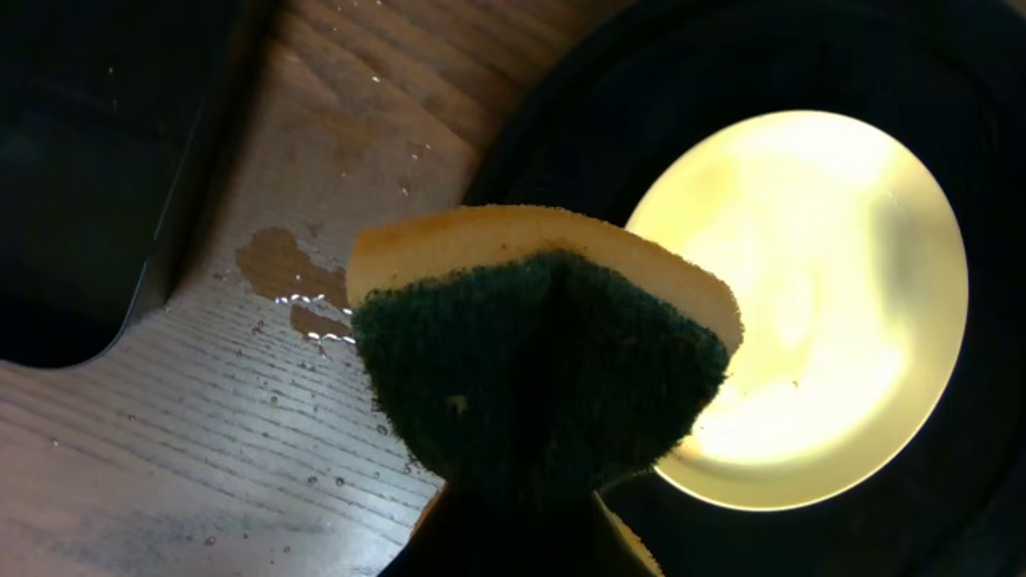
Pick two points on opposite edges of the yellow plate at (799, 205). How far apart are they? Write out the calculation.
Physical size ~ 19.8 cm
Edge pixels: (780, 112), (828, 497)
Size in the image = sqrt((828 - 780)**2 + (497 - 112)**2) = 388 px
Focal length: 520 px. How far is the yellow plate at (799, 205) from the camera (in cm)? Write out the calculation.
Depth = focal length * physical size / size in the image = 520 * 19.8 / 388 = 26.5 cm
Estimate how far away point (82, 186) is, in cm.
20.5
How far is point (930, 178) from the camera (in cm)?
26.0
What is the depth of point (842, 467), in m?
0.272
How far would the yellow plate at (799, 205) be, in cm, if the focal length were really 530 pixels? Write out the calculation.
Depth = focal length * physical size / size in the image = 530 * 19.8 / 388 = 27.0 cm
